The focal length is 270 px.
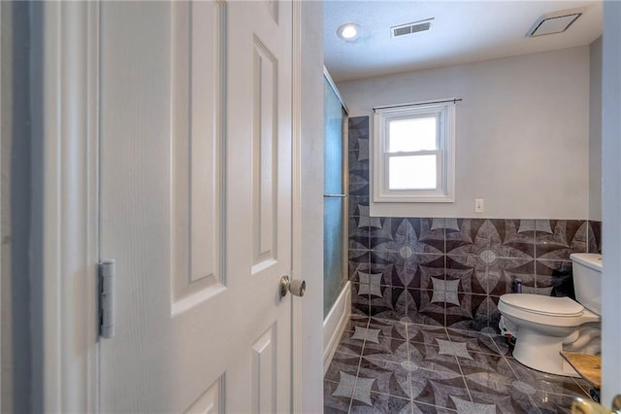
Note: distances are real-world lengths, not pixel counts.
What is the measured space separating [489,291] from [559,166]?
118 cm

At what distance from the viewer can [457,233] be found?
2443mm

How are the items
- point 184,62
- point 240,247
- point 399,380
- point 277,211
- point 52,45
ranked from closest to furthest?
point 52,45, point 184,62, point 240,247, point 277,211, point 399,380

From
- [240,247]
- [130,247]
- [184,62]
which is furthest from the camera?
[240,247]

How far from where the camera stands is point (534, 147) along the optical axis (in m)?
2.28

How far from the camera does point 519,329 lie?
201 centimetres

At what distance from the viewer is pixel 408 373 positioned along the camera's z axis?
1812 millimetres

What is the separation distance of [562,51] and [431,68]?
98cm

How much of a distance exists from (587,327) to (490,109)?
1804mm

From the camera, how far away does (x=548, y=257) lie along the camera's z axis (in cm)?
222

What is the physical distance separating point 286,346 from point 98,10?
831 millimetres

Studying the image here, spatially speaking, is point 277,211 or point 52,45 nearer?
point 52,45

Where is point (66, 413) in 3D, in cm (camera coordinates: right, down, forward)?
(-23, 20, 26)

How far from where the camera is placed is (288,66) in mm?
827

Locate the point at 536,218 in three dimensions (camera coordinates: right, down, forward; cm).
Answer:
(189, 9, 226)

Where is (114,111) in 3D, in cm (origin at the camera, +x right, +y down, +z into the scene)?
(-22, -11, 30)

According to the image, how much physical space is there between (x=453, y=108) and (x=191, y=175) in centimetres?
265

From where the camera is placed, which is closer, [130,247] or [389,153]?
[130,247]

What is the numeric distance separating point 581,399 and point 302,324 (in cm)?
71

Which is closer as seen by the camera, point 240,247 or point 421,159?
point 240,247

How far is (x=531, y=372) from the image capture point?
1.82 m

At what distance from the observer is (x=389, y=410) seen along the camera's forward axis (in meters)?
1.50

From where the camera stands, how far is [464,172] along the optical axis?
8.01 ft
